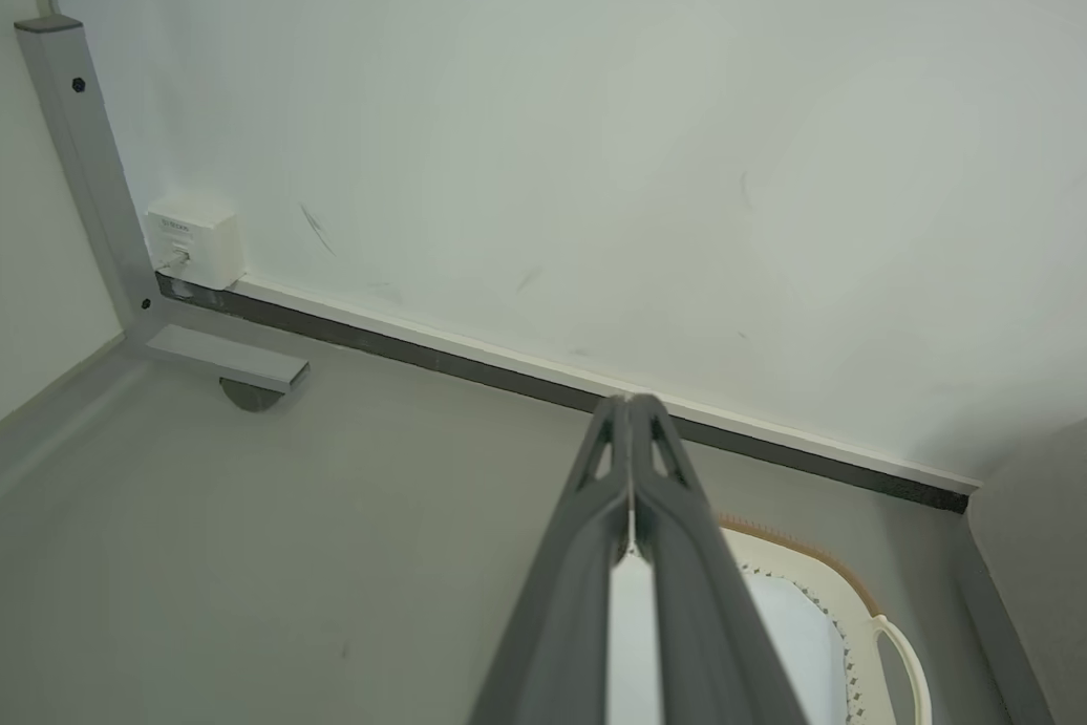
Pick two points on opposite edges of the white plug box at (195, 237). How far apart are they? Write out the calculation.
Actual size ≈ 10.2 cm
Opposite edges: (195, 198), (195, 283)
Size in pixels = 283 − 198 = 85 px
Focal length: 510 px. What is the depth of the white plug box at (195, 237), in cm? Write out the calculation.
Depth = focal length × actual size ÷ size in pixels = 510 × 10.2 ÷ 85 = 61.2 cm
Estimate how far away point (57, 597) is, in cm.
41.4
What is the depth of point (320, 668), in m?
0.432
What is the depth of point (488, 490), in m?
0.610
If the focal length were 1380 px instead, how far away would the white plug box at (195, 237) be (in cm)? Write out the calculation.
Depth = focal length × actual size ÷ size in pixels = 1380 × 10.2 ÷ 85 = 165.6 cm
